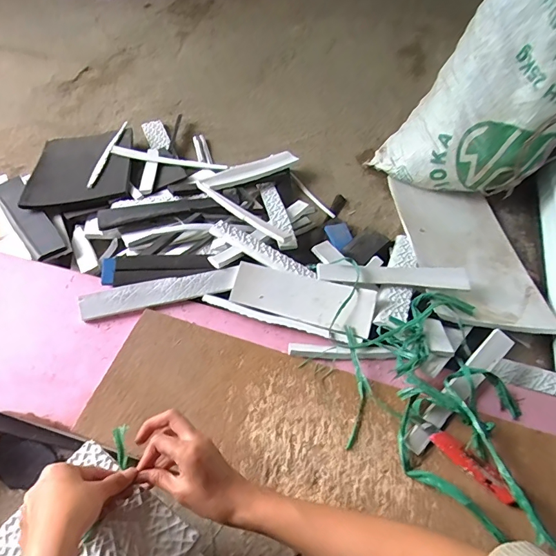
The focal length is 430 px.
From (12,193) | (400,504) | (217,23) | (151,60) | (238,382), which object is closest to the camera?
(400,504)

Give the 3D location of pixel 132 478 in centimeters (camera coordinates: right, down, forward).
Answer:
(-14.2, 19.6, 41.5)

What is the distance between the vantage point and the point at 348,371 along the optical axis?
694 millimetres

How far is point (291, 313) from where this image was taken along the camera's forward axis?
2.472 ft

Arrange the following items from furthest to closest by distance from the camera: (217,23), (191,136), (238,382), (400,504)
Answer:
1. (217,23)
2. (191,136)
3. (238,382)
4. (400,504)

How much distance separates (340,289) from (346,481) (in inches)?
12.39

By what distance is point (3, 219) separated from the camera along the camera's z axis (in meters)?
0.920

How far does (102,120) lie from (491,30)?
0.983 metres

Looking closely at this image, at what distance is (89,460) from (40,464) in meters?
0.269

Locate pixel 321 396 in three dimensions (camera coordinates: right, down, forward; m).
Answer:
(0.068, 0.185, 0.666)

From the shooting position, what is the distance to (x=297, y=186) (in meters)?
1.053

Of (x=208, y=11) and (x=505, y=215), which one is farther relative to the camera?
(x=208, y=11)

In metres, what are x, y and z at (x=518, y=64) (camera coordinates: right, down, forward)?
(0.489, -0.435, 0.867)

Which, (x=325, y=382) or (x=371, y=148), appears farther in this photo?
(x=371, y=148)

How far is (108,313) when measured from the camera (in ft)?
2.451

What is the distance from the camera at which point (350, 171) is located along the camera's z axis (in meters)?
1.108

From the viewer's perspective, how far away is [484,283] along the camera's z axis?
859 millimetres

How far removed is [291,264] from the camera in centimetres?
80.5

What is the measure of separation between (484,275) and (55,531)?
0.824 metres

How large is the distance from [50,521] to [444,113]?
1012 mm

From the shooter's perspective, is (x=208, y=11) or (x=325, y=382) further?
(x=208, y=11)

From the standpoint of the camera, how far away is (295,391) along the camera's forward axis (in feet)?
2.187

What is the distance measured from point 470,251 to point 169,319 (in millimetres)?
614
